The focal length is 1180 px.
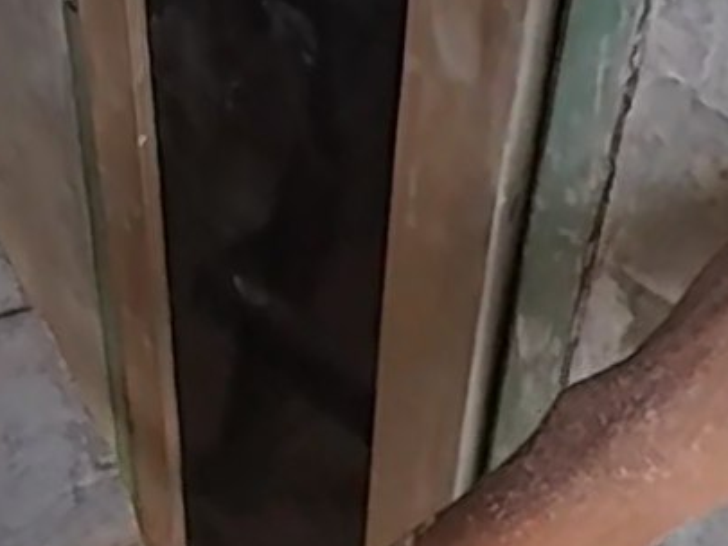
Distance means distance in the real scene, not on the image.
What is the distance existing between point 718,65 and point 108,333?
684 millimetres

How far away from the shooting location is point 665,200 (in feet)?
1.49

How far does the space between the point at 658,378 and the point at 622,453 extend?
23mm

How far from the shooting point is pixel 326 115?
2.124 feet

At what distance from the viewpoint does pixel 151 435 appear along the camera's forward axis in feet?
3.38

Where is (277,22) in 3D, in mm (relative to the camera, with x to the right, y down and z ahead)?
(-46, -131, 613)

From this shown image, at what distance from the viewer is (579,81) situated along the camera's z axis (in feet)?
1.53

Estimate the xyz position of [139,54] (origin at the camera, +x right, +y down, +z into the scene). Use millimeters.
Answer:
(-147, -143, 757)

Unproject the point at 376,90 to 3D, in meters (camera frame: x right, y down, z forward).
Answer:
(0.006, -0.096, 0.624)

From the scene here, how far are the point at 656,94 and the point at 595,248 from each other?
0.263 ft

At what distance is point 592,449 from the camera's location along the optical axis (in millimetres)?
329

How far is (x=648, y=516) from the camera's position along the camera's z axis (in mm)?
322

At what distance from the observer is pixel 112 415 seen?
1.06 m

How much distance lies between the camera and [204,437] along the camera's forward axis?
3.813 feet

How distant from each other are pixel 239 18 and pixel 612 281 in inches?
10.88

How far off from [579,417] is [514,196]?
0.21 m

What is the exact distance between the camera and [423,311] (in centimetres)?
61.2
